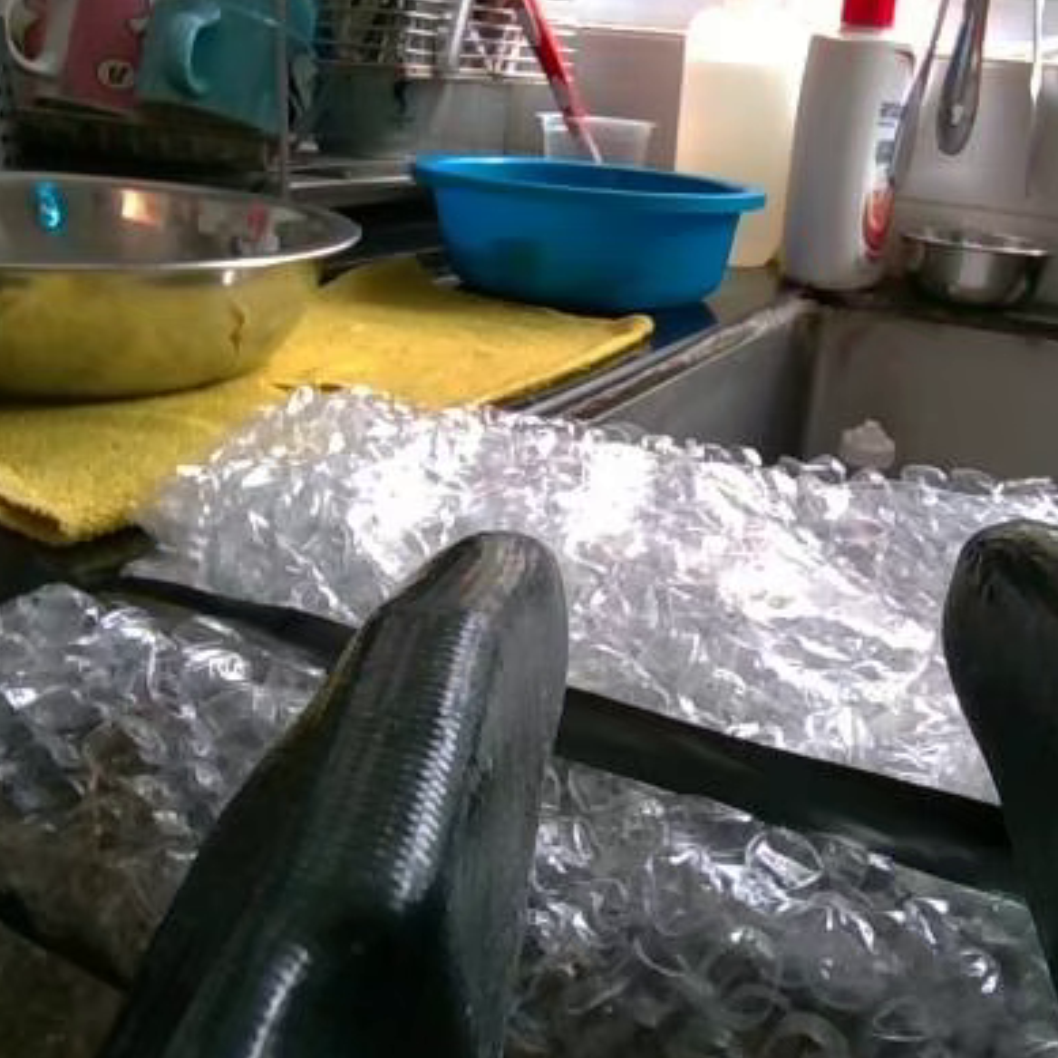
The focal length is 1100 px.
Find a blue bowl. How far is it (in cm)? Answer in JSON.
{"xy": [529, 254], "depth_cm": 47.4}
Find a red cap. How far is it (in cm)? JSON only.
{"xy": [868, 6], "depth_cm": 57.5}
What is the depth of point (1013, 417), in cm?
58.9
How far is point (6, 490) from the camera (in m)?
0.231
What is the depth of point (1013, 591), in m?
0.093
